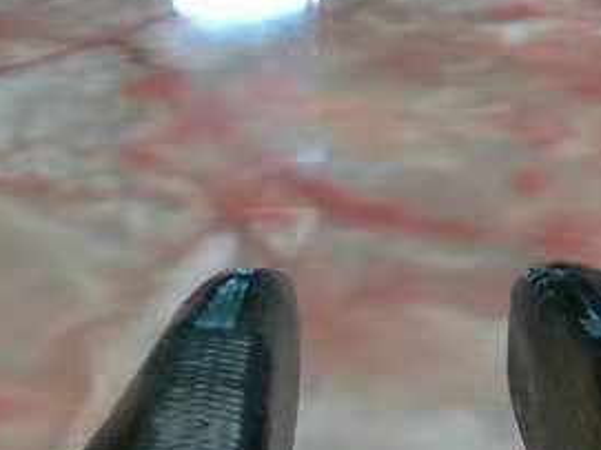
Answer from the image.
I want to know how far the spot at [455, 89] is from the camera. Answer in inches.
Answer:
20.7
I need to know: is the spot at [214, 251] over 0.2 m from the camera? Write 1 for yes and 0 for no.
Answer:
1
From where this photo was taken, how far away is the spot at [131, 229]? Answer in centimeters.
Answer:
40.2
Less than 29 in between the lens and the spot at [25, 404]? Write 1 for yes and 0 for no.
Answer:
1
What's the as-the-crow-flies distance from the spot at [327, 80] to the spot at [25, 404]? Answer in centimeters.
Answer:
31.4
